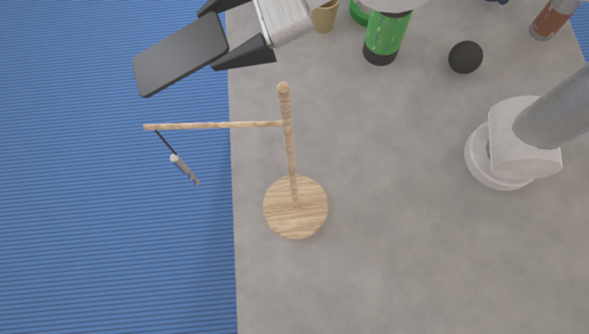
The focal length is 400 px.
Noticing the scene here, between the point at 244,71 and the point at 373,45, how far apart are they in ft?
0.903

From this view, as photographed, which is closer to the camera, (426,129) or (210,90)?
(426,129)

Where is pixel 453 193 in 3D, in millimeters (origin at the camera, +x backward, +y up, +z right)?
(-753, -51, 302)

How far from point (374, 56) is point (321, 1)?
1.213 ft

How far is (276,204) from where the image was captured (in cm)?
74.2

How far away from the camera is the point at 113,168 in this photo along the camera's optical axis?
58.29 inches

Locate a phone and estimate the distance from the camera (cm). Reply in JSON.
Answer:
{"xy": [180, 55], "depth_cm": 53.3}

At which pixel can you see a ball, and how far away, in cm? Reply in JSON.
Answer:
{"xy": [465, 57], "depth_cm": 78.3}

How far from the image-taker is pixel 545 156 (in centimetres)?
62.3

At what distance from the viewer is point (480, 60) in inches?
31.11

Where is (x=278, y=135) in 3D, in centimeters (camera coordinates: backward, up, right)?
(-80.3, 6.4, -3.2)

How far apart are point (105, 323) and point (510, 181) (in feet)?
4.147

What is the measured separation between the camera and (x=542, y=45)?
85.6 cm

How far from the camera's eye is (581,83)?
1.683ft

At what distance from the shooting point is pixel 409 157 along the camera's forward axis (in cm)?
78.0

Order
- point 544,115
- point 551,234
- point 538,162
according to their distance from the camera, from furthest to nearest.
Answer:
point 551,234 → point 538,162 → point 544,115

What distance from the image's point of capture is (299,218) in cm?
73.1

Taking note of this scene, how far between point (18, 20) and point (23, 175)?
28.80 inches

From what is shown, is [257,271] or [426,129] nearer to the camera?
[257,271]
